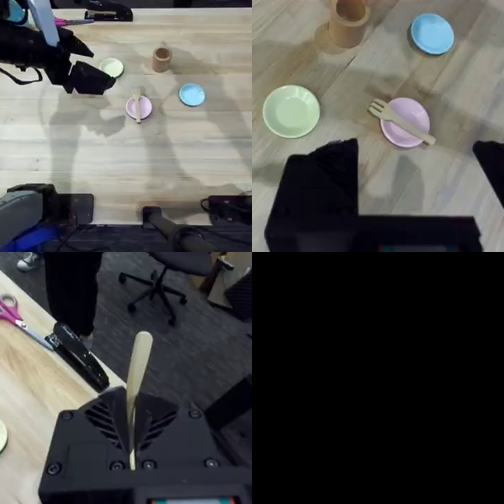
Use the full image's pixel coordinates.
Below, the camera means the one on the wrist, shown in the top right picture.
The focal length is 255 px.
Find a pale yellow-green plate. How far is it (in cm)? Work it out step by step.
Position in the image: (292, 110)
Opposite edges: (262, 111), (320, 111)
Size in the image = 320 - 262 = 58 px
Real size ≈ 8.0 cm
Distance from the camera = focal length · real size / size in the image = 255 · 8.0 / 58 = 35.2 cm
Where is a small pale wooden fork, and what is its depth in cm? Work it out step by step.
Position in the image: (402, 122)
Opposite edges: (370, 103), (435, 138)
Size in the image = √((435 - 370)² + (138 - 103)²) = 74 px
Real size ≈ 11.1 cm
Distance from the camera = focal length · real size / size in the image = 255 · 11.1 / 74 = 38.2 cm
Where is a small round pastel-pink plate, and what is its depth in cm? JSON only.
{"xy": [412, 110], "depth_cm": 40.3}
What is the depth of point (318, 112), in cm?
37.1
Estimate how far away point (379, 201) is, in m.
0.368
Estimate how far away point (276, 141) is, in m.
0.362
